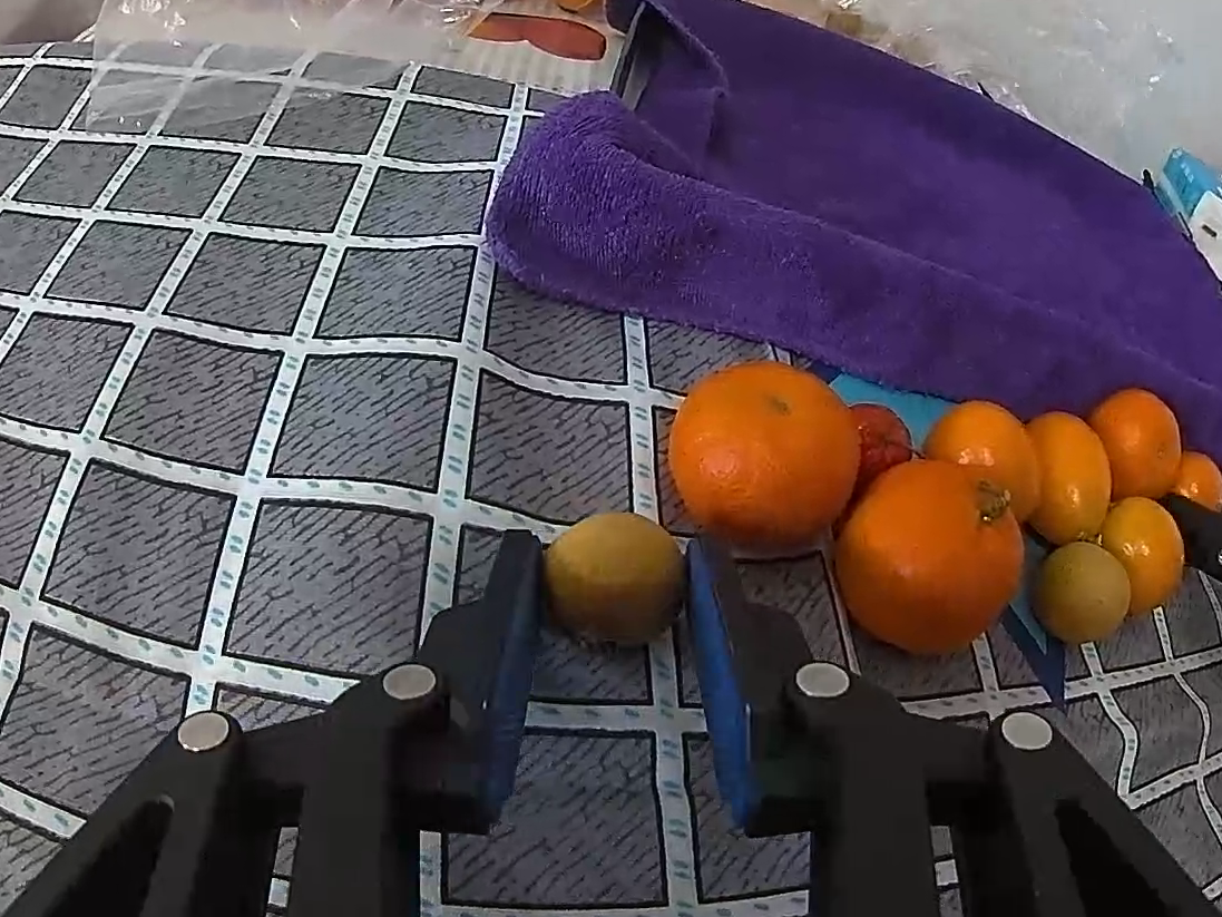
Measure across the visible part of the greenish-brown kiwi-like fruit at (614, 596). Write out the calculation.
Actual size ≈ 2.4 cm
Edges: (614, 511), (614, 644)
Apparent size = 644 - 511 = 133 px
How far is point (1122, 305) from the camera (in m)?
0.269
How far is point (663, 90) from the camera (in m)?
0.258
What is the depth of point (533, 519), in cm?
13.4
